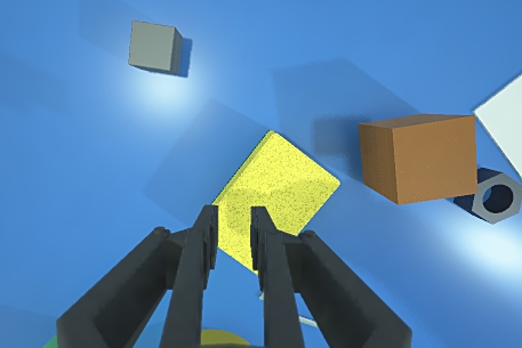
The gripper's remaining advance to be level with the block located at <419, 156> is 4cm.
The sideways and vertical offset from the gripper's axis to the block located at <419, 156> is 13cm to the right and 3cm up.
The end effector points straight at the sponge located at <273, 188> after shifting 3cm to the right and 1cm up.
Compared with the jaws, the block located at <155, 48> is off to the left.
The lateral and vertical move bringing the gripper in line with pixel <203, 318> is 3cm to the left and 14cm down.
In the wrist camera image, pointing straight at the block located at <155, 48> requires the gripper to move up.
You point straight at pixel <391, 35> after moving 13cm to the right and 13cm up.
